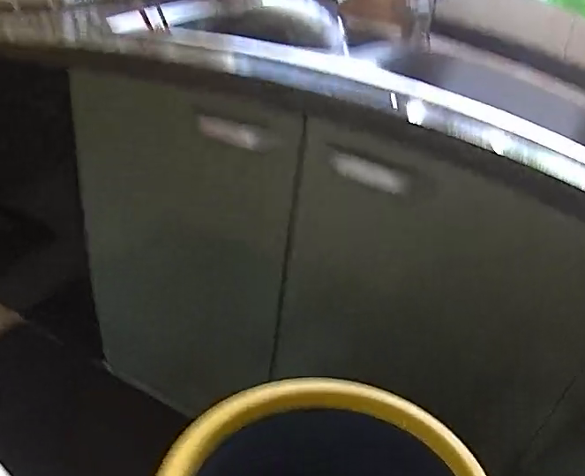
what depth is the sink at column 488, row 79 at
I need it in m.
about 0.861m

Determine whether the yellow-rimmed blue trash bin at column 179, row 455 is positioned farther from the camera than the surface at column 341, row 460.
nope

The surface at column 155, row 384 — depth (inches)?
about 41.4in

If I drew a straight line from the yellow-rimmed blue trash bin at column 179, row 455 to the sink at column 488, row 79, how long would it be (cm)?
about 79.2cm

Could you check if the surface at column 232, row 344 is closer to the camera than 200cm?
yep

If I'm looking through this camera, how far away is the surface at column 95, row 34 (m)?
about 0.783m

